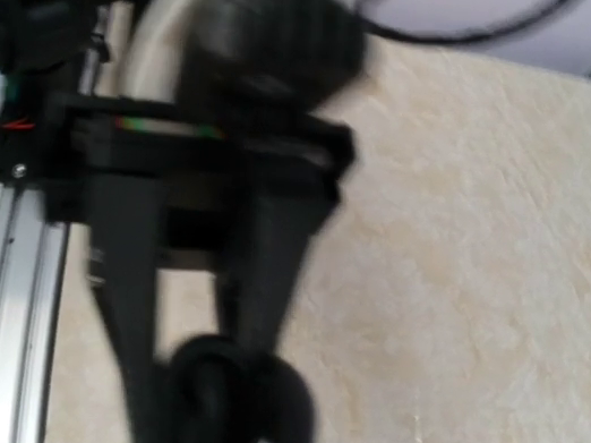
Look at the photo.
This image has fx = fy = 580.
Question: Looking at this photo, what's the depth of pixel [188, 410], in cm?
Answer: Roughly 14cm from the viewpoint.

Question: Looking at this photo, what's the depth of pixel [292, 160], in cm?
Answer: Roughly 18cm from the viewpoint.

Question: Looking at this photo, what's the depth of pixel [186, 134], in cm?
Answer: Roughly 16cm from the viewpoint.

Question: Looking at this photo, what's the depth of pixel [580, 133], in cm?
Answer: Roughly 72cm from the viewpoint.

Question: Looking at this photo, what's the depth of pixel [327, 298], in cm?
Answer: Roughly 50cm from the viewpoint.

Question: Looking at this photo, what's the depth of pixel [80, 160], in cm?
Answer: Roughly 17cm from the viewpoint.

